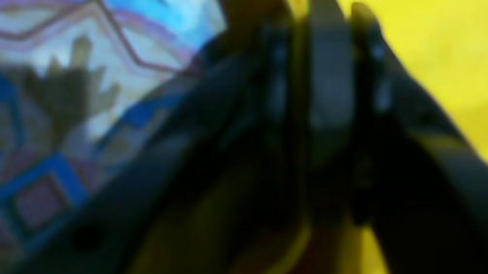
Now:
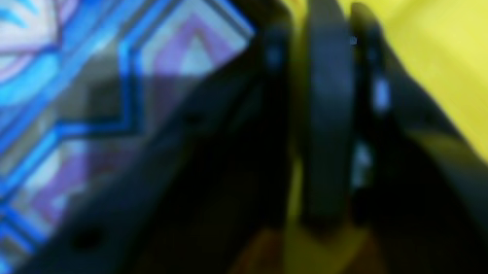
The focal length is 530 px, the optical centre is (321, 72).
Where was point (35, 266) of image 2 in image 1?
on the gripper
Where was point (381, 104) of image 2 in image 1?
on the gripper
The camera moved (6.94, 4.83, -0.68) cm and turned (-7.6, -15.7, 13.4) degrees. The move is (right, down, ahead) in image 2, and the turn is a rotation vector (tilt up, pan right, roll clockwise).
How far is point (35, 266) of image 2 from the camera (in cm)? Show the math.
Same point in image 1: it moves with the camera, so can't triangulate
Depth by eye ≈ 6.0 cm
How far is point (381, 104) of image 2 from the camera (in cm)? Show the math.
Same point in image 1: it moves with the camera, so can't triangulate
Depth by eye ≈ 9.2 cm
